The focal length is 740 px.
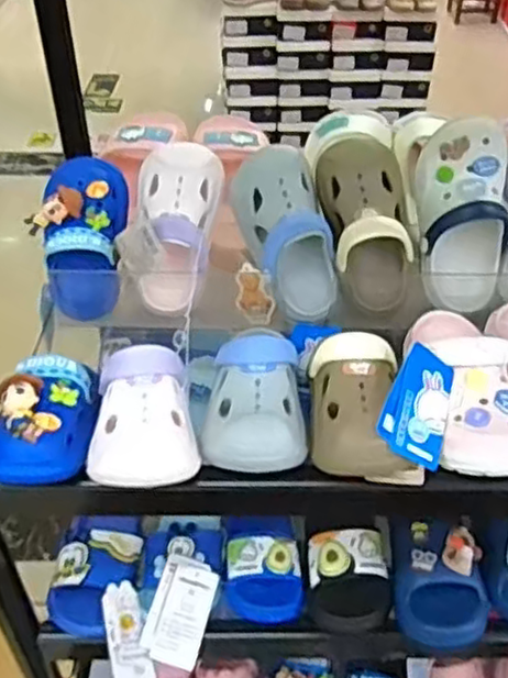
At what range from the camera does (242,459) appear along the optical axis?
58.3cm

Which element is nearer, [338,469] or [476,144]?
[338,469]

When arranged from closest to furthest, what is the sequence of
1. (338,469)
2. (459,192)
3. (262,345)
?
1. (338,469)
2. (262,345)
3. (459,192)

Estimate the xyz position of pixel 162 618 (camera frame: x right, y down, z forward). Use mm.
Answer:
(-90, 275, 763)

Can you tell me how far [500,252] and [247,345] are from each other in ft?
0.92

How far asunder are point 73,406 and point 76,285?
0.579 ft

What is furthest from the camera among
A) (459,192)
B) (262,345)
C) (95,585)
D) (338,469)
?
(95,585)

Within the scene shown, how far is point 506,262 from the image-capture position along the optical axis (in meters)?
0.72

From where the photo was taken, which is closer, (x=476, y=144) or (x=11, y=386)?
(x=11, y=386)

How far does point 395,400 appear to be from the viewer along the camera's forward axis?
1.867 ft

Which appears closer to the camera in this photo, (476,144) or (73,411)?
(73,411)

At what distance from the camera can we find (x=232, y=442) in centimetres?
58.6

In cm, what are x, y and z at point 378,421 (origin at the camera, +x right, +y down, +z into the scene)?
(9.4, 6.2, 55.7)

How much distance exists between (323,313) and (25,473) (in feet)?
1.05

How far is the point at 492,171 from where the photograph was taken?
2.293 feet

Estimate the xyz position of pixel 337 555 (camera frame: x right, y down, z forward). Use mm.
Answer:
(87, 222, 779)

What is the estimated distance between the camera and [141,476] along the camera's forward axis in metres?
0.57

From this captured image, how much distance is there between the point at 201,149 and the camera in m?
0.71

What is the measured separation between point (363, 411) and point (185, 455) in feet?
0.47

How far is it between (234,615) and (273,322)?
0.30 metres

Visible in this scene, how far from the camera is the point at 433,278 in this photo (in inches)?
28.70

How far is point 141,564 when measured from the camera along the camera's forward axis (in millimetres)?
802

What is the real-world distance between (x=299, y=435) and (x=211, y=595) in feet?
0.92
